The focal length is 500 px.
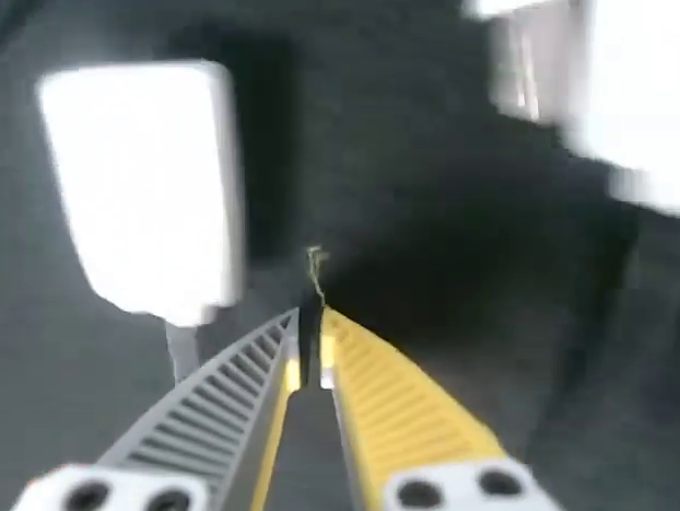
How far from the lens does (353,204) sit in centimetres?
10.4

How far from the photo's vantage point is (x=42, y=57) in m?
0.116

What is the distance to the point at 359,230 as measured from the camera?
0.346 feet

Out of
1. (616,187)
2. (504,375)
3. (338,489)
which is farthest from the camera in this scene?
(338,489)

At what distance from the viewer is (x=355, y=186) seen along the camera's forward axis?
0.334ft

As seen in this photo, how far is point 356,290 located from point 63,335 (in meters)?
0.097

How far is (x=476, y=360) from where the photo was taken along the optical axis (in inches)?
4.24

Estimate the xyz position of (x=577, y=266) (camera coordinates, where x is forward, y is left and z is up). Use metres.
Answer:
(0.094, -0.044, -0.002)

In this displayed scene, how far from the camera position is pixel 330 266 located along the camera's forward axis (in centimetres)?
11.2

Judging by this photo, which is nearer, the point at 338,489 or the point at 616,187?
the point at 616,187

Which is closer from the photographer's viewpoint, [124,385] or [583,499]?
[583,499]

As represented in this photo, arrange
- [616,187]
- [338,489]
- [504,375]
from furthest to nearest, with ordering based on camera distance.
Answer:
[338,489] → [504,375] → [616,187]

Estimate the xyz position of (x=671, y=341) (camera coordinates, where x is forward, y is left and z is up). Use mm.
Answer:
(93, -61, -16)

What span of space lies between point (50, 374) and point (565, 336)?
0.153 meters

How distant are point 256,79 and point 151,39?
0.083ft

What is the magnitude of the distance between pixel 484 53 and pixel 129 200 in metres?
0.074

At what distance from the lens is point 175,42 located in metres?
0.103

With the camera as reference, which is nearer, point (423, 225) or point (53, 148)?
point (423, 225)

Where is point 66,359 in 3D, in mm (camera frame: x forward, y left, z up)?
(155, 86, -32)

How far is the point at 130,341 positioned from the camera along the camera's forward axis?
0.468ft

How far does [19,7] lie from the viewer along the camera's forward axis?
11.4 centimetres

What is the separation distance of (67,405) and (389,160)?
0.454 feet

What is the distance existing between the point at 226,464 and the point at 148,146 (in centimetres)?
6.0
